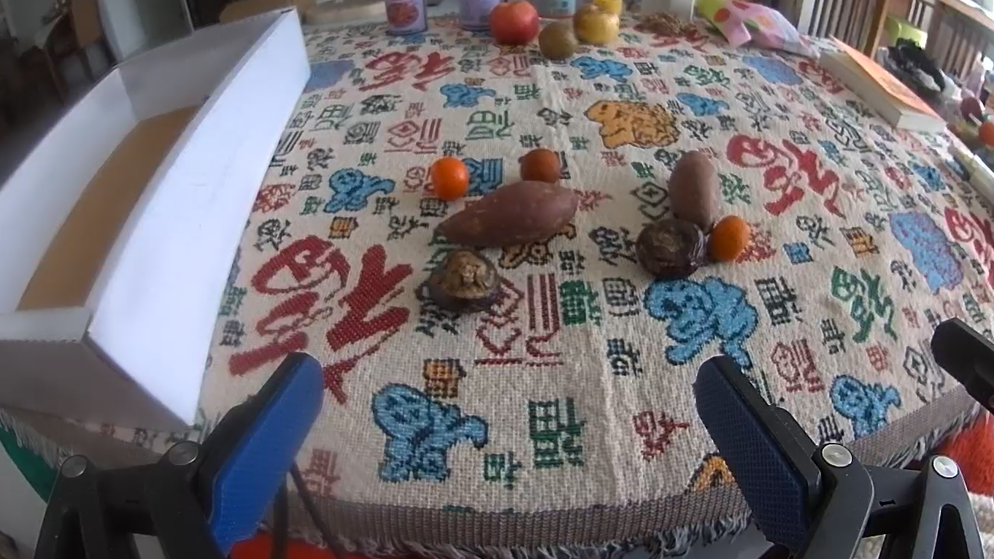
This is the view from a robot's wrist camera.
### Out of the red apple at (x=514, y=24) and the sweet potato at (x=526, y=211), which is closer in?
The sweet potato

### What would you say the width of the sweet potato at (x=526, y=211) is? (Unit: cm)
3.8 centimeters

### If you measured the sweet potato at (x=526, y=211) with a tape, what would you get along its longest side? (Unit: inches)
3.5 inches

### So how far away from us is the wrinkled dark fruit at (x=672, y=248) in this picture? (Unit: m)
0.269 meters

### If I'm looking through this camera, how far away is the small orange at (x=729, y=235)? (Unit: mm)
271 millimeters

